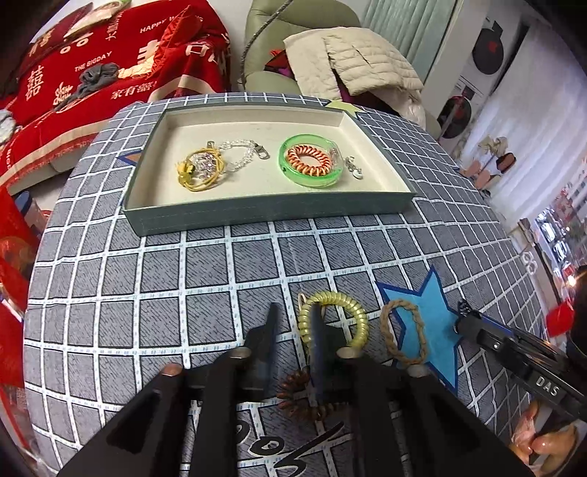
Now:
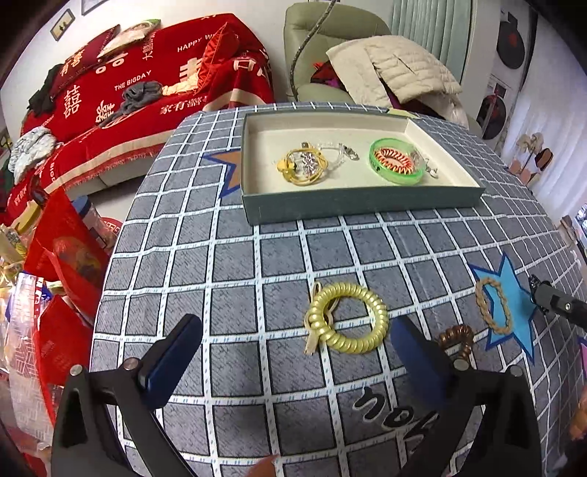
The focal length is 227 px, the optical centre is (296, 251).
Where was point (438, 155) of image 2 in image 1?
[369, 152]
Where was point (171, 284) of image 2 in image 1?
[73, 296]
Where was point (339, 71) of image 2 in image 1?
[291, 60]
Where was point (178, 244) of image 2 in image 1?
[81, 255]
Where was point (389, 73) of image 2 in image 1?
[343, 64]
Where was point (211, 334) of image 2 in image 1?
[99, 346]
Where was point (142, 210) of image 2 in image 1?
[60, 218]
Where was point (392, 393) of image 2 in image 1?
[258, 422]
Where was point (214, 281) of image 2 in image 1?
[102, 294]
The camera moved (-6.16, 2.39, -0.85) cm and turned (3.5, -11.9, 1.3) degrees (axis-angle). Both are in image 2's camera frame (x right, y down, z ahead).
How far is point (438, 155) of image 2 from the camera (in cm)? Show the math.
Match in image 1: (369, 152)
Lens distortion: too large to triangulate
Depth ~ 27.9 cm
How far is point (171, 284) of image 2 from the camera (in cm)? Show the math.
Match in image 1: (73, 296)
Lens distortion: too large to triangulate
Depth ~ 16.3 cm
